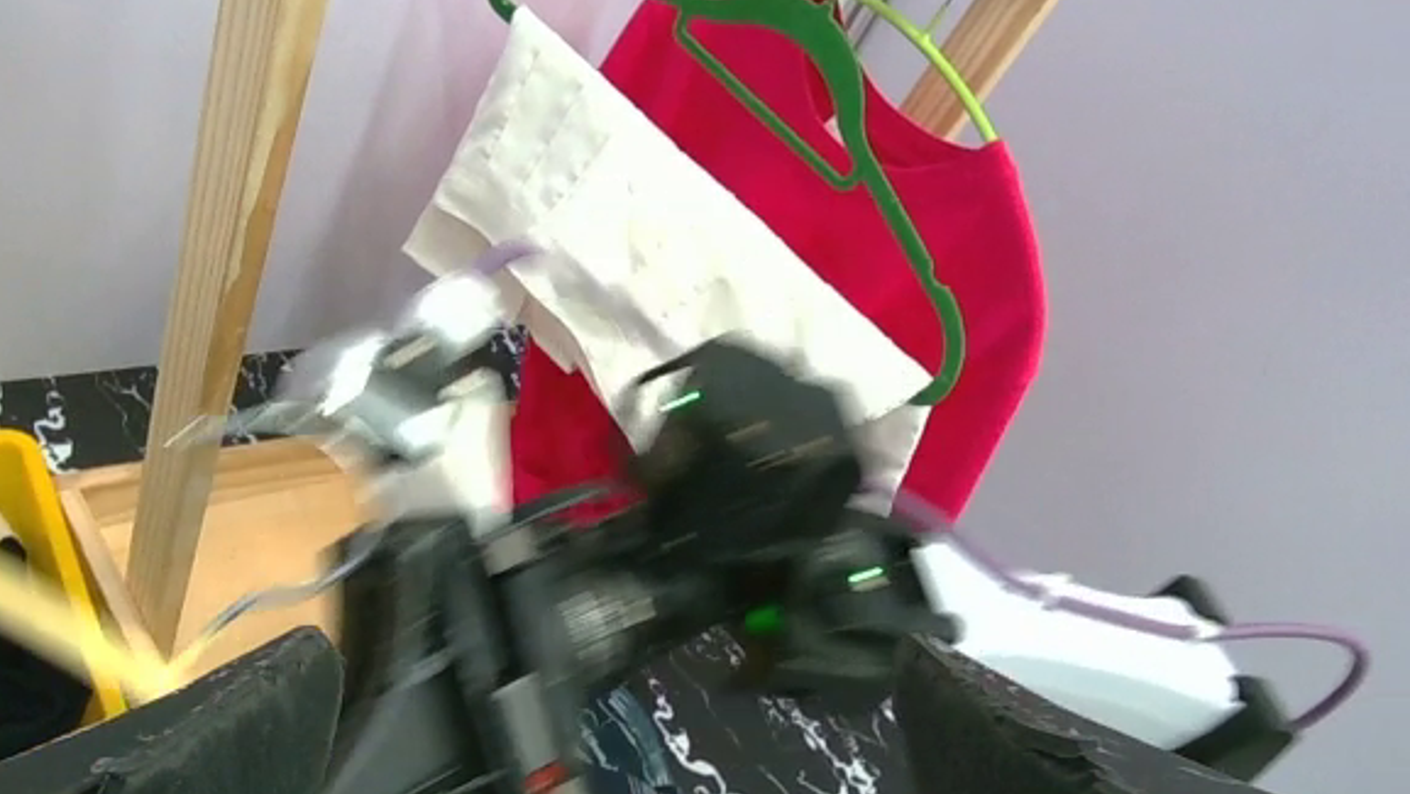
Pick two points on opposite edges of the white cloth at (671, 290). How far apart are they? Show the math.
Physical size ≈ 15.5 cm
Edges: (591, 382), (744, 207)
Size in the image = sqrt((744 - 591)^2 + (382 - 207)^2) = 232 px
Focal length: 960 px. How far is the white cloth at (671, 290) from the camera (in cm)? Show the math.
Depth = focal length * physical size / size in the image = 960 * 15.5 / 232 = 64.1 cm
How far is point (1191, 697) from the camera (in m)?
0.42
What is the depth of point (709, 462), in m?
0.29
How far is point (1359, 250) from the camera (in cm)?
74.9
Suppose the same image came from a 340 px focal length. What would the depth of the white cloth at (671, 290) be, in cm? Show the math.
Depth = focal length * physical size / size in the image = 340 * 15.5 / 232 = 22.7 cm
